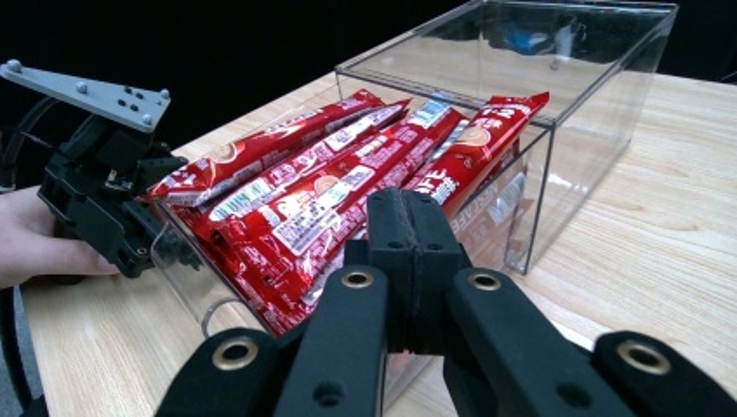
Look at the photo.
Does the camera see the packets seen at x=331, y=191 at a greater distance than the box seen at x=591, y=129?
No.
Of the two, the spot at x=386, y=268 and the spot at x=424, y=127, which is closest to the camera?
I'd say the spot at x=386, y=268.
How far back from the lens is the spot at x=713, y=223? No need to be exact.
Approximately 25 cm.
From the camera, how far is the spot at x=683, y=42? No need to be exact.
I'd estimate 123 cm.
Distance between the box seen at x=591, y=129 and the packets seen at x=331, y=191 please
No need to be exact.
16 cm
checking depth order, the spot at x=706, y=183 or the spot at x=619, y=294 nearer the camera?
The spot at x=619, y=294, by the look of it.
